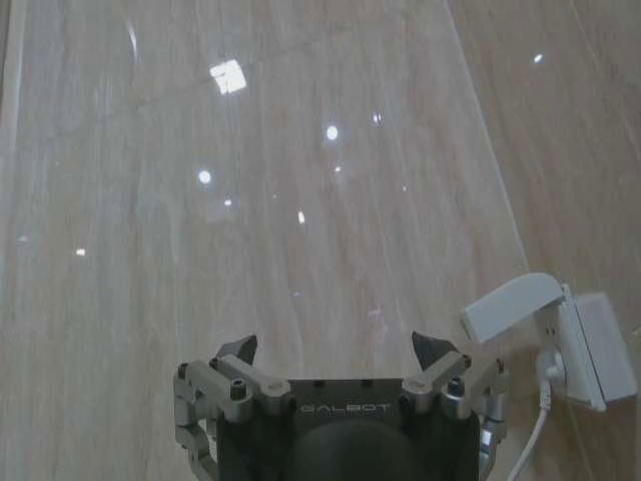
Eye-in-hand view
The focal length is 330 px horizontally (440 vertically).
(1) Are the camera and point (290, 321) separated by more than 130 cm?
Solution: no
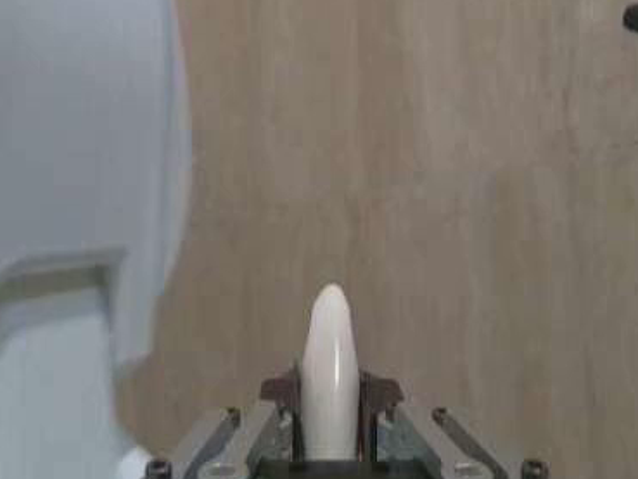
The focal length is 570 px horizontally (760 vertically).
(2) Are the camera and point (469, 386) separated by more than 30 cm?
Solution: yes
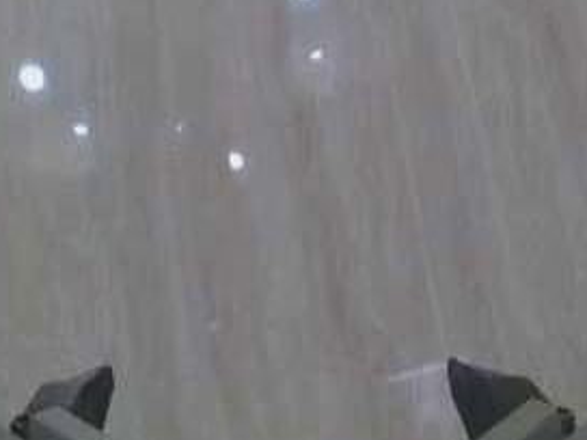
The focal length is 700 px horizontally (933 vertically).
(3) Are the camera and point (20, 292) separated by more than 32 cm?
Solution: yes
